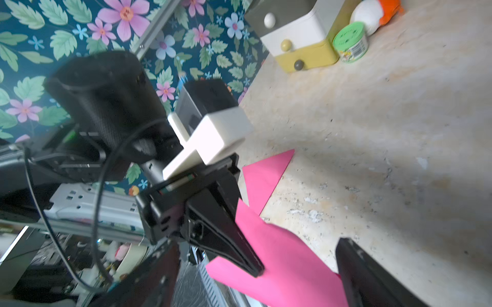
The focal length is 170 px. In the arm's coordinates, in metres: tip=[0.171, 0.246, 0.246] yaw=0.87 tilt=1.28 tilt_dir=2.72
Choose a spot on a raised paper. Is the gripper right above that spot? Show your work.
Raised paper: at (287, 254)
Spot straight below the gripper: (300, 261)
Gap right in the image ~ -0.007 m
Gap up in the image ~ 0.004 m
Image right, in the arm's axes = (cos(yaw), sin(yaw)) = (cos(0.87), sin(0.87)) = (0.645, 0.764)
Image up, in the arm's axes = (-sin(yaw), cos(yaw)) = (-0.764, 0.645)
Move = gap right * image right + gap up * image up = -0.007 * (0.645, 0.764) + 0.004 * (-0.764, 0.645) = (-0.008, -0.003) m
New position = tip + move = (0.171, 0.246) + (-0.008, -0.003) = (0.163, 0.243) m
Distance to move = sqrt((-0.008)**2 + (-0.003)**2) = 0.009 m
Lined up (within 0.02 m)? 0.009 < 0.02, so yes
